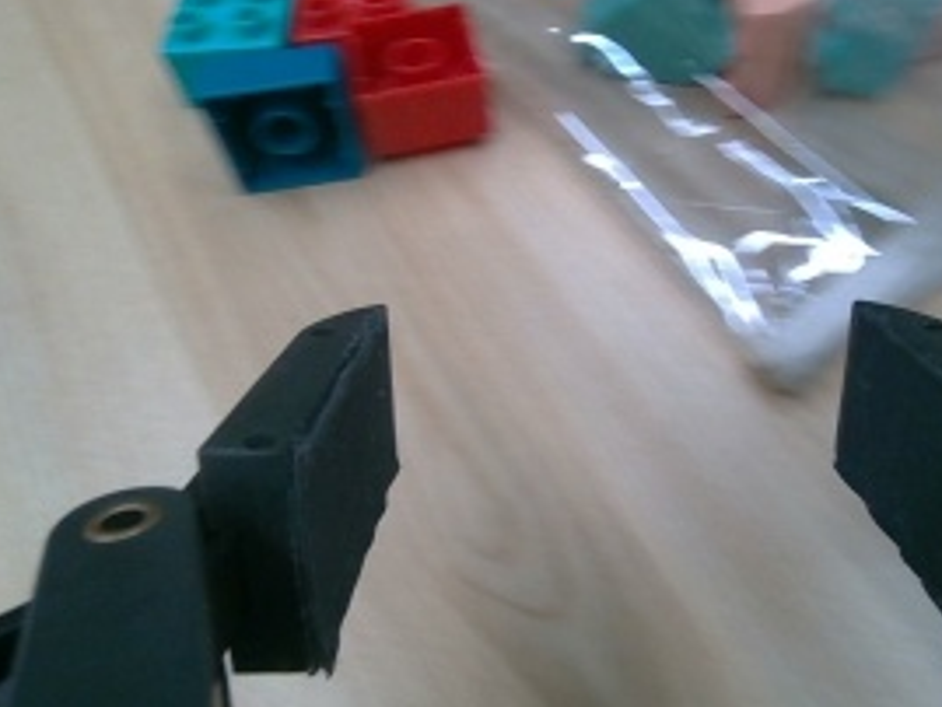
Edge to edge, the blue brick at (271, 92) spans 3.2 cm.
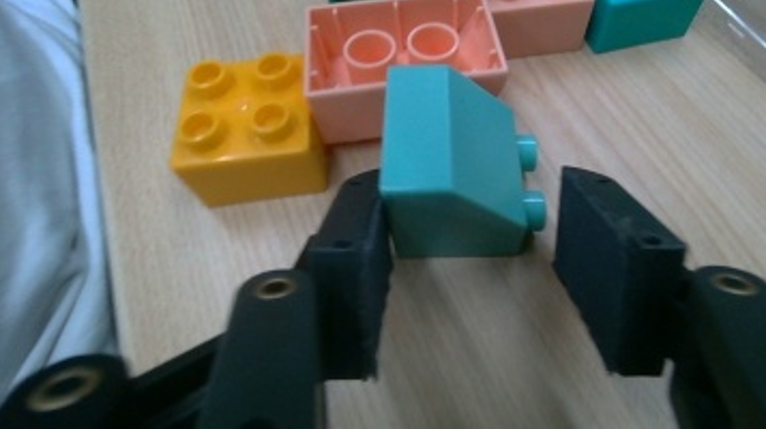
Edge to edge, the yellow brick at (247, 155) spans 3.0 cm.
